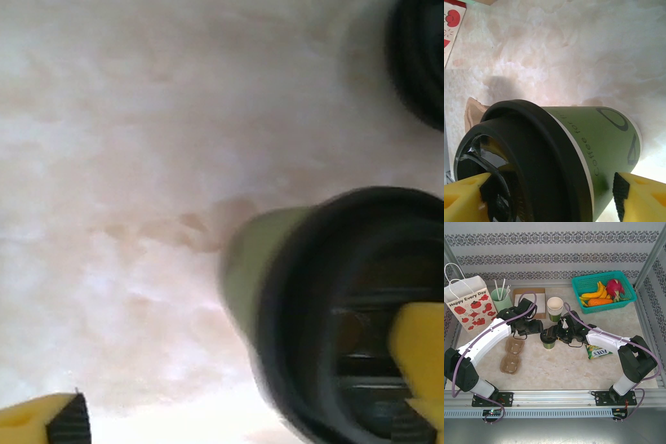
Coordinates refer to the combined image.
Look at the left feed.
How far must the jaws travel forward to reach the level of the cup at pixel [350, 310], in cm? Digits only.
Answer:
5.5
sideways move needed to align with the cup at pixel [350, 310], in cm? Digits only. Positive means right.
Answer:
3.2
